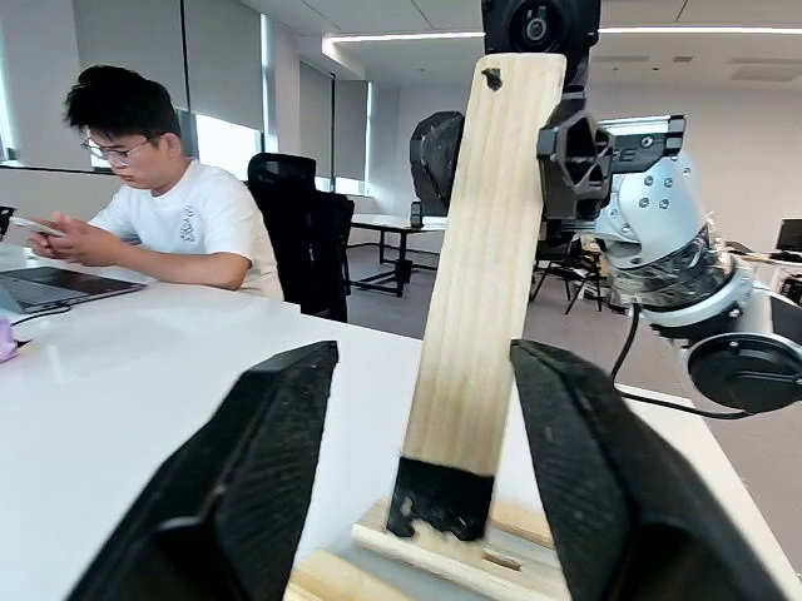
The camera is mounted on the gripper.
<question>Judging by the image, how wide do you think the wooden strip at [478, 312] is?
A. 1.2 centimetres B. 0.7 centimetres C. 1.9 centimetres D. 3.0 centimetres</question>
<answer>D</answer>
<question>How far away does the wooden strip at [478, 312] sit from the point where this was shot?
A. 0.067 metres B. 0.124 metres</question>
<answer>B</answer>
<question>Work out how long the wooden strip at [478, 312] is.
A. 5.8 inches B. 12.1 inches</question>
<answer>A</answer>
